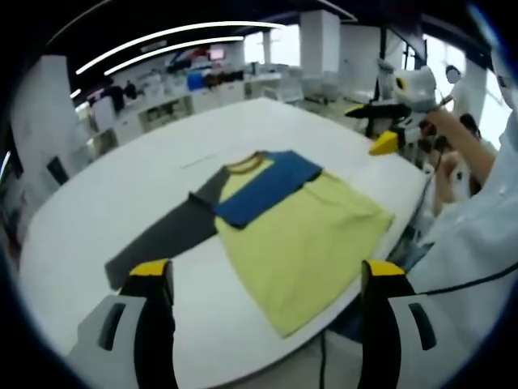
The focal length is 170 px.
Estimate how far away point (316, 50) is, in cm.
299.5
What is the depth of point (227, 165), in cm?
51.0
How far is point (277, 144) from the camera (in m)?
0.607
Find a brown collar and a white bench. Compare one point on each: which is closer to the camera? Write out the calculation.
Brown collar: at (257, 160), depth ≈ 52.1 cm
White bench: at (121, 194), depth ≈ 43.9 cm
Compare the depths: 43.9 < 52.1
Closer: white bench
